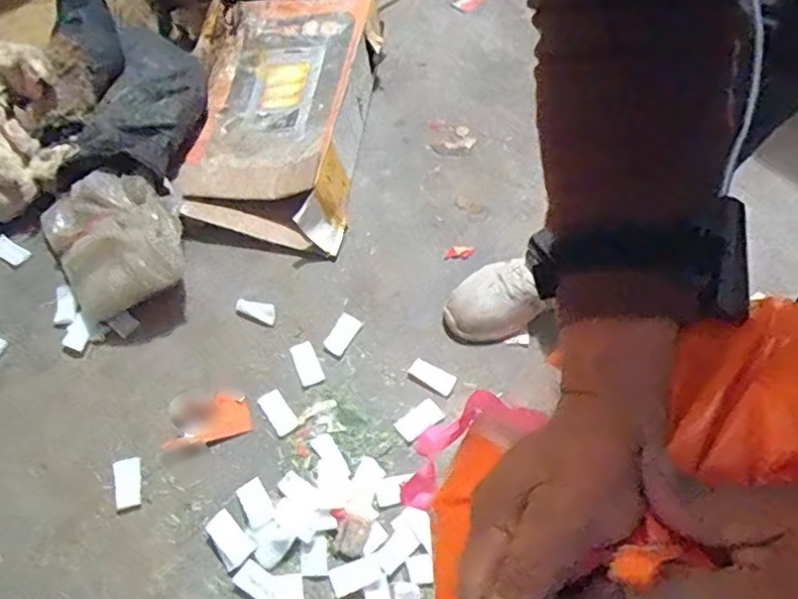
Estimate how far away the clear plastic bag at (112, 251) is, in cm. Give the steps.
Endpoints: (81, 179), (150, 298)
True span ≈ 22.8 cm
Span in pixels = √((150 − 81)² + (298 − 179)²) = 138 px
Focal length ≈ 580 px
Depth = focal length × true span / span in pixels = 580 × 22.8 / 138 = 95.8 cm
